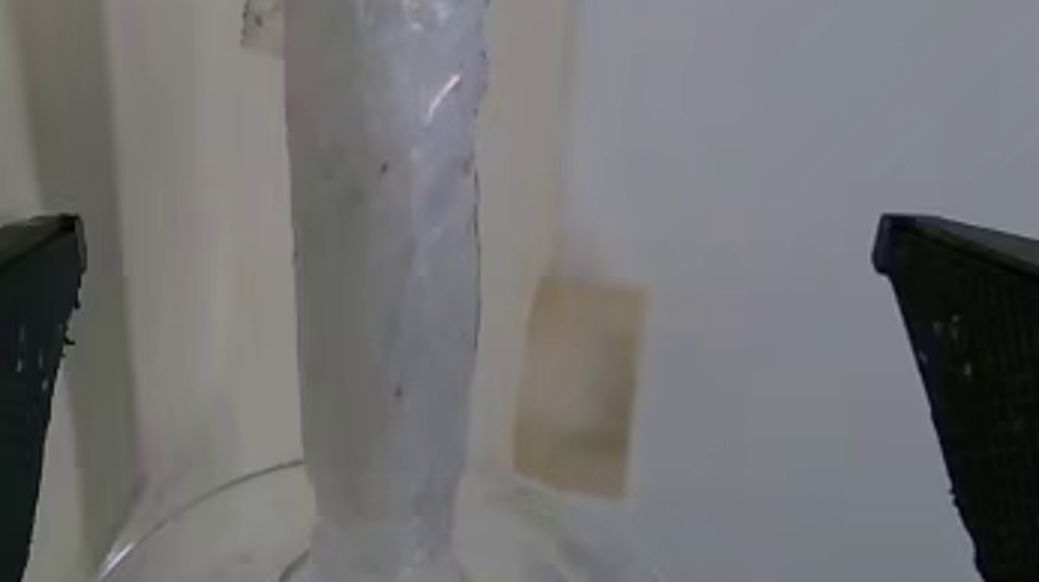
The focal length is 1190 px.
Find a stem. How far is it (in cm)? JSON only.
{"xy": [385, 64], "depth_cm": 9.3}
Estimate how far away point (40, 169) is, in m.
0.12
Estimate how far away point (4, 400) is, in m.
0.08
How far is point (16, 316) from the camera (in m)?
0.08
